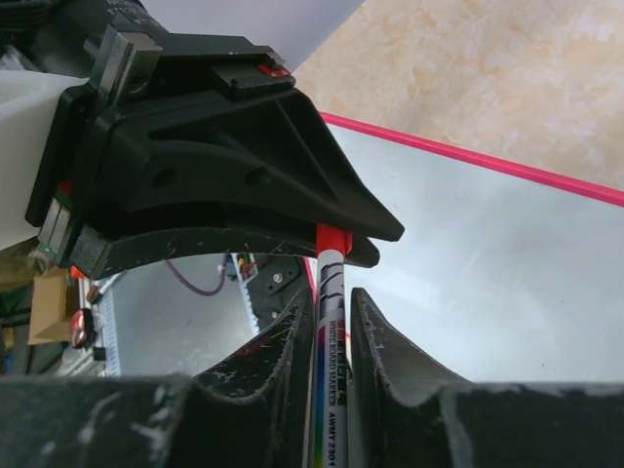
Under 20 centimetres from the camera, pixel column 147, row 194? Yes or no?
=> Yes.
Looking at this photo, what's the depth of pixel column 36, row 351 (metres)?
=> 2.785
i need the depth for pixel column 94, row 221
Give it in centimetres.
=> 12.7
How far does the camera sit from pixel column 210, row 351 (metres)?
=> 0.684
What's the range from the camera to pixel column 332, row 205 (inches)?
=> 6.3
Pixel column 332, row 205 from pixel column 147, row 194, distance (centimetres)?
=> 6.9
